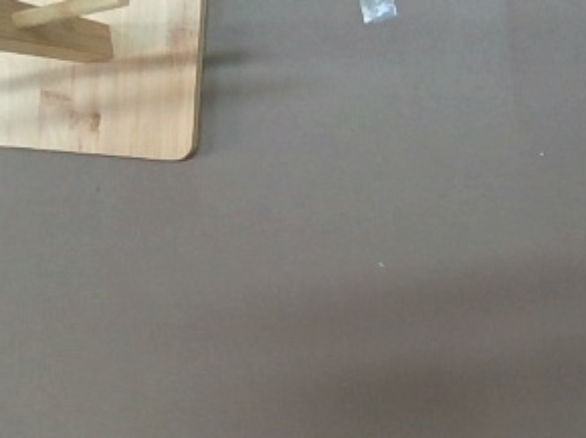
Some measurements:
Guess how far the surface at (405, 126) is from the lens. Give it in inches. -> 22.0 inches
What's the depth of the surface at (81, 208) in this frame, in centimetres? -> 61.6 centimetres
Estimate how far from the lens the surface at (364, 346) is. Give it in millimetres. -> 586 millimetres
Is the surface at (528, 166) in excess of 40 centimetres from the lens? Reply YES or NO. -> YES
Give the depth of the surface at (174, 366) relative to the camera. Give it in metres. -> 0.617 metres
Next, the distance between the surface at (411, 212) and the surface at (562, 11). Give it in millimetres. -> 181 millimetres
